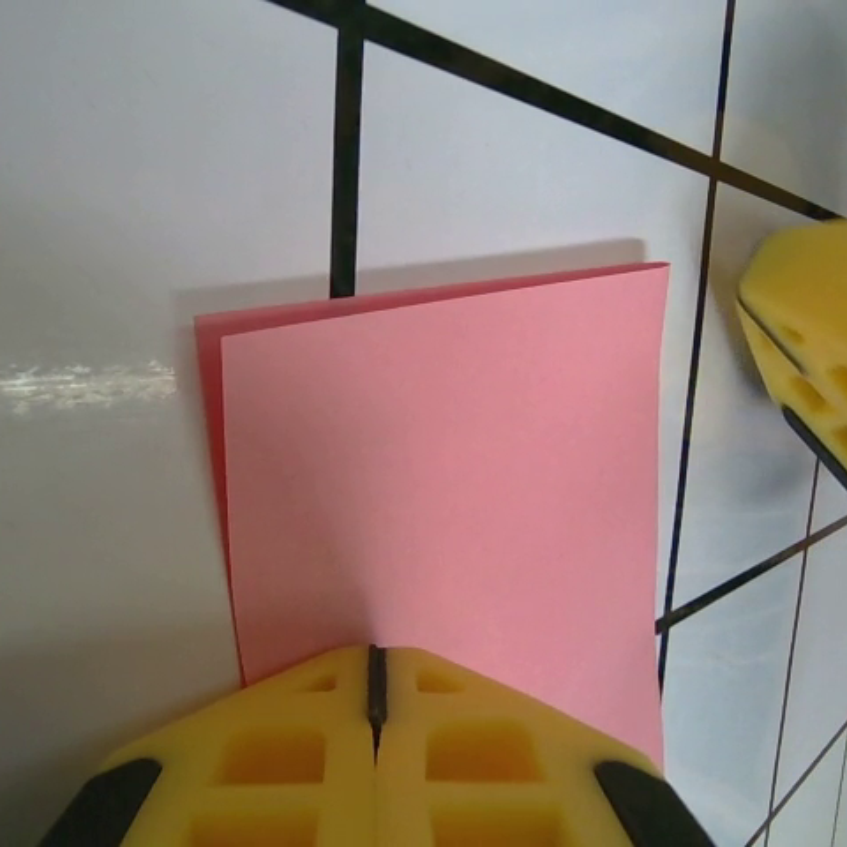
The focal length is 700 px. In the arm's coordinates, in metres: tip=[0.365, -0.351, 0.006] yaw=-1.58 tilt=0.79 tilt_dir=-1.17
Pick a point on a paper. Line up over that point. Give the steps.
Paper: at (449, 479)
Going straight down, the gripper lands at: (363, 674)
Offset right in the image ≈ 0.016 m
Offset up in the image ≈ 0.025 m
Image right, in the arm's axes = (cos(yaw), sin(yaw)) = (cos(-1.58), sin(-1.58)) = (-0.009, -1.000)
Image up, in the arm's axes = (-sin(yaw), cos(yaw)) = (1.000, -0.009)
Move = offset right * image right + offset up * image up = 0.016 * (-0.009, -1.000) + 0.025 * (1.000, -0.009) = (0.025, -0.016) m
Goal = tip + move = (0.365, -0.351) + (0.025, -0.016) = (0.390, -0.367) m
Length of the move = sqrt(0.025^2 + (-0.016)^2) = 0.030 m
Lined up already (within 0.02 m)? 0.030 >= 0.02, so no
